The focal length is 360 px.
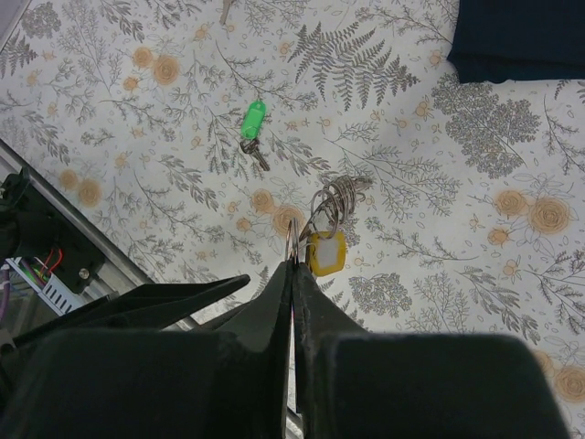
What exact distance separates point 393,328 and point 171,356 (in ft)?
1.375

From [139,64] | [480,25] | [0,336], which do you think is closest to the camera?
[0,336]

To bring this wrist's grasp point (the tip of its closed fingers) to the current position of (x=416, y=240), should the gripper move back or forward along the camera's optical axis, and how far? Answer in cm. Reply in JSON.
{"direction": "forward", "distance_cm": 26.1}

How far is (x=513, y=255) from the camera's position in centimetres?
39.0

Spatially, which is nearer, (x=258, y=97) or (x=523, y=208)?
(x=523, y=208)

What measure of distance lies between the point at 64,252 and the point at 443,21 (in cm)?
57.0

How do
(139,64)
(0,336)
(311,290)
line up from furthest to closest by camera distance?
1. (139,64)
2. (0,336)
3. (311,290)

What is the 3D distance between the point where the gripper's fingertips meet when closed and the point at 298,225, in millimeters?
289

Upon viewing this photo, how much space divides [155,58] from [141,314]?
40.8cm

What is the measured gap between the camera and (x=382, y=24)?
415 mm

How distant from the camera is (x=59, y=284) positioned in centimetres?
51.3

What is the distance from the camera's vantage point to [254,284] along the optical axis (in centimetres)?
45.2

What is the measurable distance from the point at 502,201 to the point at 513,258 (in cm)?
6.3

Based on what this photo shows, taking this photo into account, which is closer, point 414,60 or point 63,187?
point 414,60

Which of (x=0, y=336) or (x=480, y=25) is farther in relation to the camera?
(x=480, y=25)

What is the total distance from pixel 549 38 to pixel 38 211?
653 millimetres

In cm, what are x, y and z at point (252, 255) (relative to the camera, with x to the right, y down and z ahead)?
(-5.4, 4.0, 45.2)

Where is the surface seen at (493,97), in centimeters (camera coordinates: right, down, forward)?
(21.8, -13.9, 39.1)

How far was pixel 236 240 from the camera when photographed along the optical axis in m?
0.456

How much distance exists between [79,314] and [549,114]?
0.467 meters

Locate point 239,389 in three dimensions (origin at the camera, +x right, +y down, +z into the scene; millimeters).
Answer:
(-6, 17, 37)

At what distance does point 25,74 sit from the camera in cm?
52.1

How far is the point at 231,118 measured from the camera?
455 millimetres

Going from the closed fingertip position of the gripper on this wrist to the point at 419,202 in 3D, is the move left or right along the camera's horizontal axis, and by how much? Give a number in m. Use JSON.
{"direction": "right", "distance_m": 0.142}

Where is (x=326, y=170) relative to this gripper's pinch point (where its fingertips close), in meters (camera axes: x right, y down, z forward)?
(0.038, -0.082, 0.282)

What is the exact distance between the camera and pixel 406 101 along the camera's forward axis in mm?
411

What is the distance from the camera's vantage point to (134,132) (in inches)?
19.07
